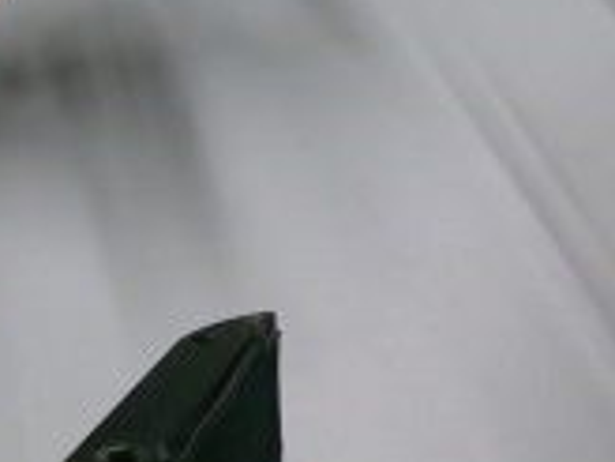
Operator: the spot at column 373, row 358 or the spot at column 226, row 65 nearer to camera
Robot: spot at column 373, row 358
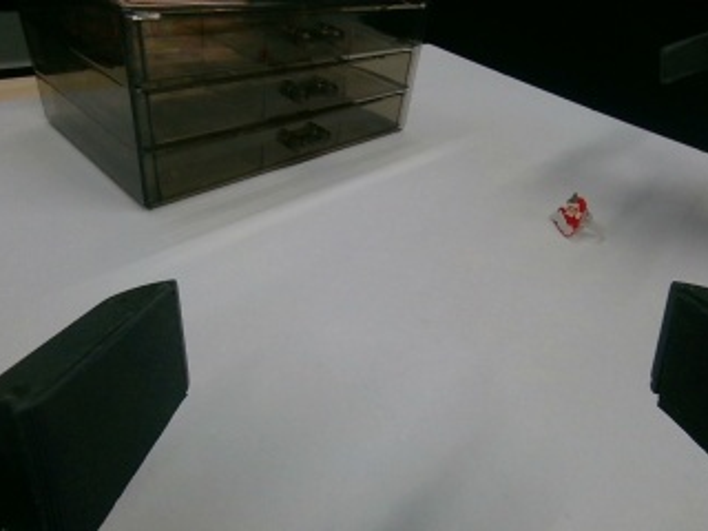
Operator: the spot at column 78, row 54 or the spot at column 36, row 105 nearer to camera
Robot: spot at column 78, row 54
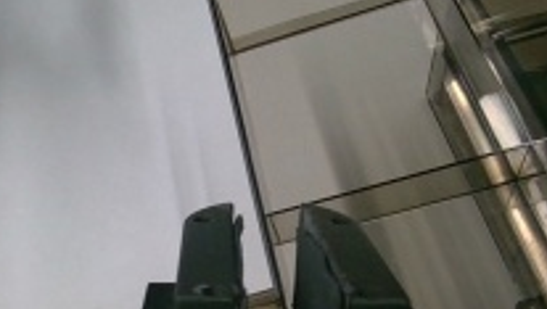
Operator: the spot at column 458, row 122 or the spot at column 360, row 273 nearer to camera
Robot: spot at column 360, row 273
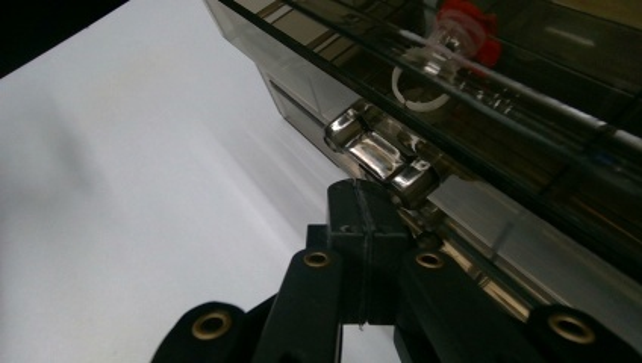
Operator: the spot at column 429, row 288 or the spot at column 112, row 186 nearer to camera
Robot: spot at column 429, row 288
